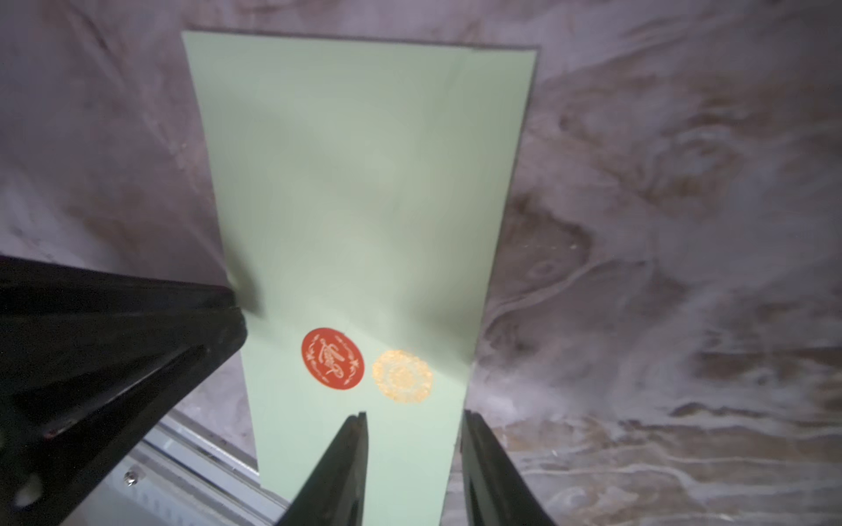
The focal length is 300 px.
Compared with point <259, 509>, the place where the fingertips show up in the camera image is higher.
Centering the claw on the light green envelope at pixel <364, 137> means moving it 2 cm to the left and 8 cm up.
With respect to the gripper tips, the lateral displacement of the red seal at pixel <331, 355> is 4 cm to the left.
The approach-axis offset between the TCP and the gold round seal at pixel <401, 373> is 3 cm.
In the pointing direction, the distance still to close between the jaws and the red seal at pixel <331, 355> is 4 cm.
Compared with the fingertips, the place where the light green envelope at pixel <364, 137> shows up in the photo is higher.
